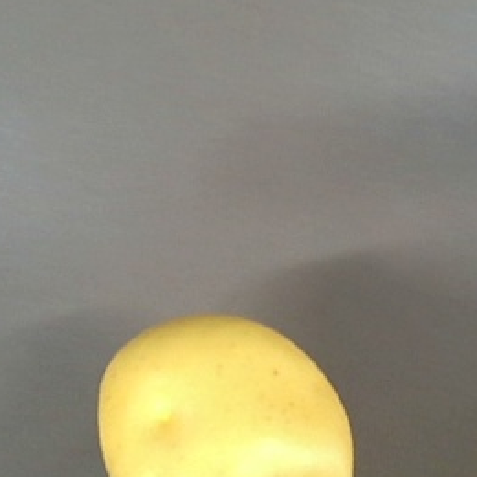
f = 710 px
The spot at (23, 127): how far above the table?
Approx. 0.000 m
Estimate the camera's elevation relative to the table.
Approx. 0.243 m
